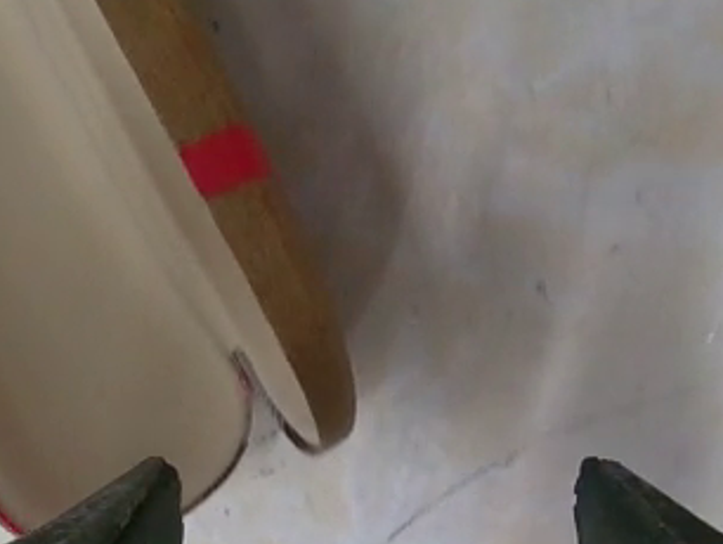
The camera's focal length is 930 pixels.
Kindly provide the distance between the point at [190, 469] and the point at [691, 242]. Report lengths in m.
About 0.113 metres
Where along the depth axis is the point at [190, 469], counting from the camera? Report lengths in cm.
About 19.4 centimetres
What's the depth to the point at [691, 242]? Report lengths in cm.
About 18.2 centimetres
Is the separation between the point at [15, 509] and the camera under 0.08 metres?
No
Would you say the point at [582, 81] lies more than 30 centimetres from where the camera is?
No
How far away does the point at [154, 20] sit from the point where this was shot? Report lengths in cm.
About 15.6 centimetres
